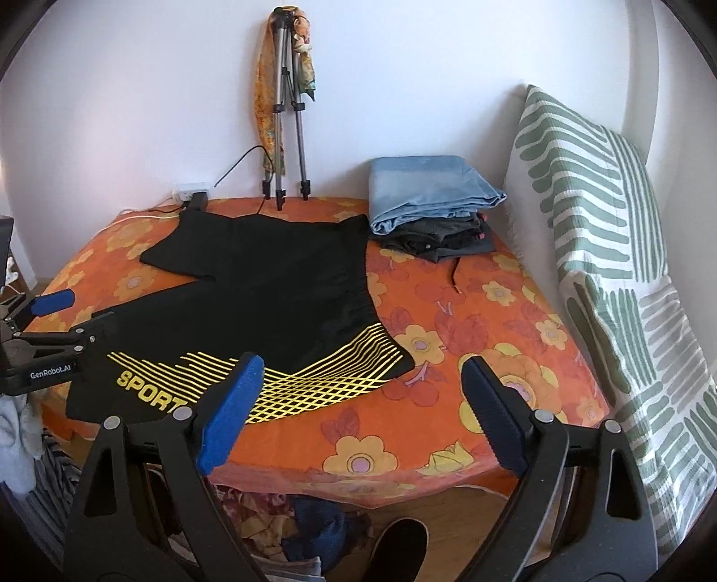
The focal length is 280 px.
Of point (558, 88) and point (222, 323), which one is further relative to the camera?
point (558, 88)

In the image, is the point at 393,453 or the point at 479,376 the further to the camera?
the point at 393,453

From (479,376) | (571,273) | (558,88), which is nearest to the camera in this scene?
(479,376)

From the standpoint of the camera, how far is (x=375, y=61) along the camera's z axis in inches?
18.94

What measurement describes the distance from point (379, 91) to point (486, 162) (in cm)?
33.7

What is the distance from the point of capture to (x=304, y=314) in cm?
35.2

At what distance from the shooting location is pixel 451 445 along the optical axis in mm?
235

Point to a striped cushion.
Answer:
[601,223]

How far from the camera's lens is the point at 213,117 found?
53.7 cm

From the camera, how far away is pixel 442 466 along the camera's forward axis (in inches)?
8.61

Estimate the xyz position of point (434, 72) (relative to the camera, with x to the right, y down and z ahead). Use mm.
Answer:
(177, -499, 493)

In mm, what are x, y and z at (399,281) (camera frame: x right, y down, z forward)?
(66, -4, 442)

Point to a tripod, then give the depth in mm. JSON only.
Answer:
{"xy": [278, 134], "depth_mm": 524}

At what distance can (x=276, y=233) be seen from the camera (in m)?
0.505

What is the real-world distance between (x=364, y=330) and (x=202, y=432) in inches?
11.05

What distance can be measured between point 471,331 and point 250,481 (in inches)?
13.40

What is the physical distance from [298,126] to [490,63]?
19.99 inches

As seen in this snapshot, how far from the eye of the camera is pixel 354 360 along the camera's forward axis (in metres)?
0.308

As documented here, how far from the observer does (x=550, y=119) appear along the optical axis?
441 millimetres
